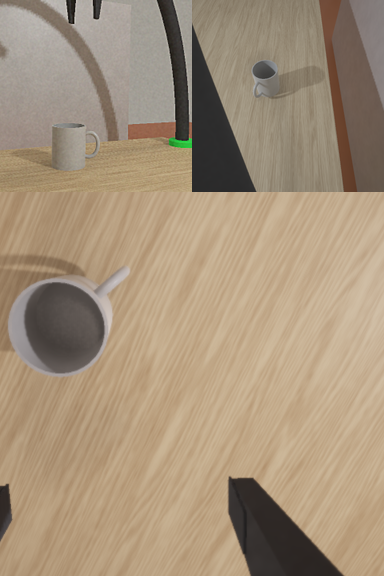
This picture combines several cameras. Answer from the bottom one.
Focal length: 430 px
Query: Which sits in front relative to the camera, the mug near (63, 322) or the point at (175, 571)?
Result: the mug near (63, 322)
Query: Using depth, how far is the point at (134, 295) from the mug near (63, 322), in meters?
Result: 0.082 m
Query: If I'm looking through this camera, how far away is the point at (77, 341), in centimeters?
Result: 46.4 cm
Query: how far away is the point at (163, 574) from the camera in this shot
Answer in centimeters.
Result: 56.5 cm
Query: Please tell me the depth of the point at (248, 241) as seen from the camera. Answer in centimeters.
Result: 46.5 cm
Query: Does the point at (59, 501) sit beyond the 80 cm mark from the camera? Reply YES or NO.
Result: NO
